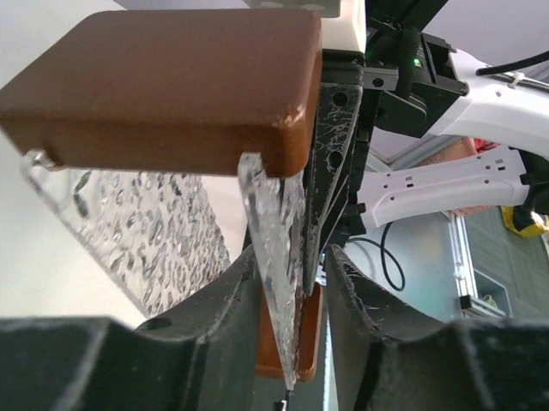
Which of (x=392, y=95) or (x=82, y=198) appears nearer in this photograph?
(x=82, y=198)

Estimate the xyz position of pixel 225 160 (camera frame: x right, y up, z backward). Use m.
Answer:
(-0.011, 0.011, -0.088)

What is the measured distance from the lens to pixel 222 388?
0.215 feet

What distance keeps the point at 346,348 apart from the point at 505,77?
12.90 inches

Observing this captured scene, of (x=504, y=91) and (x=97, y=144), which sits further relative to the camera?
(x=504, y=91)

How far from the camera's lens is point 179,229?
0.574 feet

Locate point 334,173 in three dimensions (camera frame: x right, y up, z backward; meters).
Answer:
(0.033, 0.017, -0.198)

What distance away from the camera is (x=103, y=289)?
0.401m

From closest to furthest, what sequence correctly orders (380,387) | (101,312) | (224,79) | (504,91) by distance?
(380,387)
(224,79)
(504,91)
(101,312)

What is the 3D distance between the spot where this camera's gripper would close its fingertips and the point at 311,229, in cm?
5.5

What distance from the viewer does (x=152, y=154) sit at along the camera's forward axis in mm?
90

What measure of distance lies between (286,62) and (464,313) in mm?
859

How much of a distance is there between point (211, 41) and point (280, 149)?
4.0 cm

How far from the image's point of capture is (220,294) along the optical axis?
92mm

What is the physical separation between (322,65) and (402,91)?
0.104 meters

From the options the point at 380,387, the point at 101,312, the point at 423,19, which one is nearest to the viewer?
the point at 380,387

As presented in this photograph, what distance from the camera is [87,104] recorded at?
8.8cm

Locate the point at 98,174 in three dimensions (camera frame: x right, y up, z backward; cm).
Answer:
(-5.3, 0.9, -11.3)

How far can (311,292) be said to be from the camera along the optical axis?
0.217 metres

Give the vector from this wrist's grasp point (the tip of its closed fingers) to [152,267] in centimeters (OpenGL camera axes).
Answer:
(-5.8, -0.7, -0.5)

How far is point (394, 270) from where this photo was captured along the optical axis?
2.303 feet

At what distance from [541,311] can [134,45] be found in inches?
135.16

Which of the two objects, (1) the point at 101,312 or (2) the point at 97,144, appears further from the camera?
(1) the point at 101,312

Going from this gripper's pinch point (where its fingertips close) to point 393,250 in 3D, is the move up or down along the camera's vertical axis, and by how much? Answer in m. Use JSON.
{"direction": "down", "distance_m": 0.072}

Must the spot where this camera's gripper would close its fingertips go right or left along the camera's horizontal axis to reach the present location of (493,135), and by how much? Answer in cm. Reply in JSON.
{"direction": "right", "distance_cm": 19.5}

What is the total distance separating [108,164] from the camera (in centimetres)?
9.5

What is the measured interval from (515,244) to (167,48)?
3.473 metres
